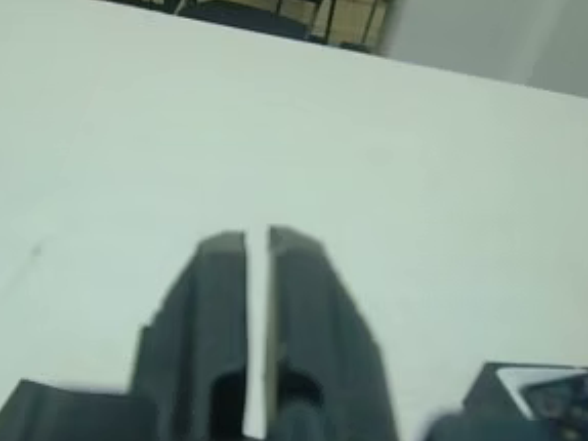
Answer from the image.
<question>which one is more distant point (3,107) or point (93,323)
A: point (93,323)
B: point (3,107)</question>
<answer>B</answer>
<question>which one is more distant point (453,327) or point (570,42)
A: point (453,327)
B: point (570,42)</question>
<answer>B</answer>
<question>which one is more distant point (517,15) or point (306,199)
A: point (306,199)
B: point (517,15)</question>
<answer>B</answer>
